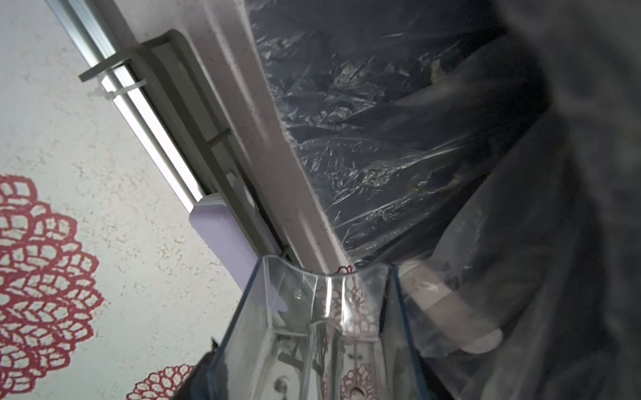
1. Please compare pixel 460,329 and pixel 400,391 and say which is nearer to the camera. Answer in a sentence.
Pixel 400,391 sits closer.
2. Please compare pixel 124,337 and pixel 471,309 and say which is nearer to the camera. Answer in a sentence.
Pixel 471,309 sits closer.
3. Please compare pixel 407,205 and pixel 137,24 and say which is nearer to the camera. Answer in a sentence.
Pixel 407,205 sits closer.
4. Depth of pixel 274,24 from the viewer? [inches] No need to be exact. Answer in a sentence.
The camera is 7 inches from pixel 274,24.
